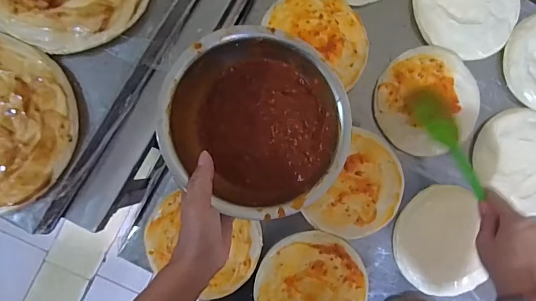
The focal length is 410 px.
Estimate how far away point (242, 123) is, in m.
0.40
